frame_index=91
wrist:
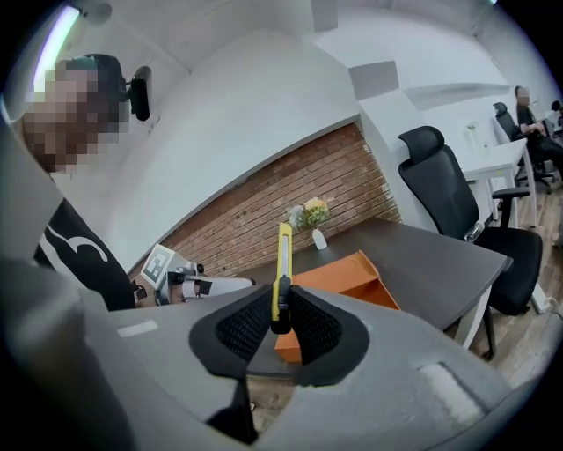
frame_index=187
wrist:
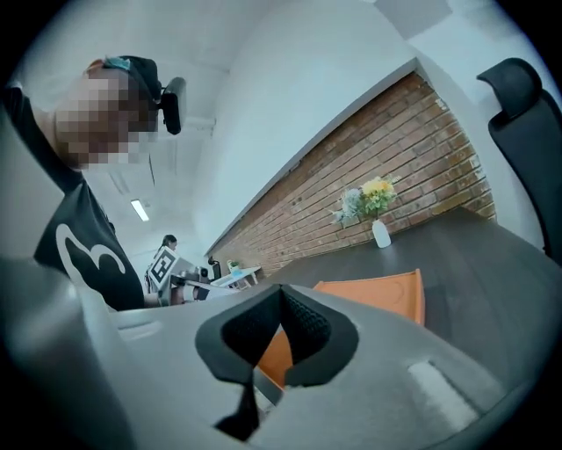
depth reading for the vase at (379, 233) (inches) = 20.0
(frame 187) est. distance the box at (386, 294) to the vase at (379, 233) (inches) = 16.6
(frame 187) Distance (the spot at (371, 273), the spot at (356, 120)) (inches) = 29.7
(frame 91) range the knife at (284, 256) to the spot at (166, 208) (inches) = 58.7
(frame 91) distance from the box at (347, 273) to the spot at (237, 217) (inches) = 35.7
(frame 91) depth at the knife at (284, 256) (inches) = 4.8
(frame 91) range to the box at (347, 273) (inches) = 12.5
